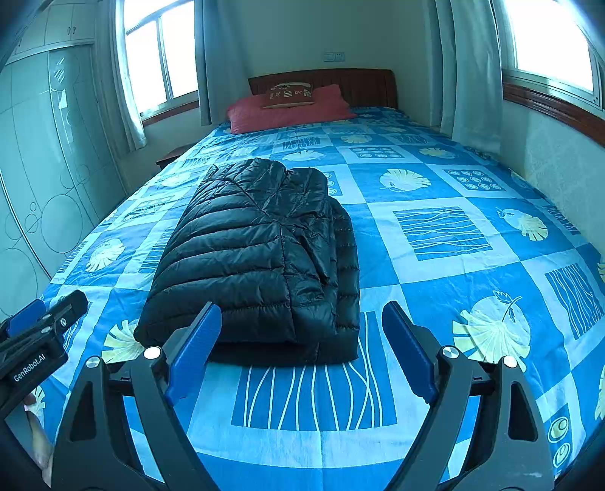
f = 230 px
Say the depth of the surface at (164, 360). Report lengths in cm. Just the number. -> 6.7
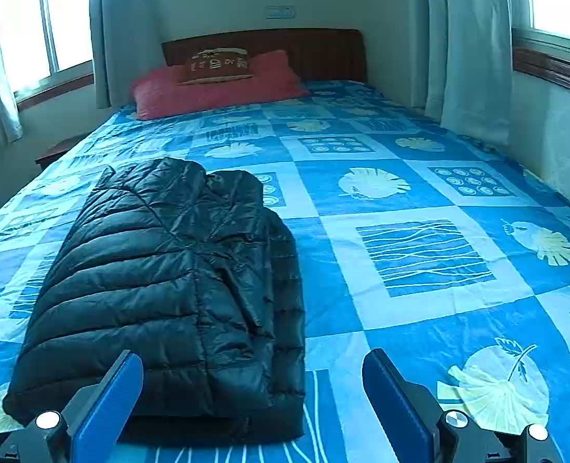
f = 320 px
Say the depth of the surface at (59, 104). Report lengths in cm. Just the number. -> 157.6
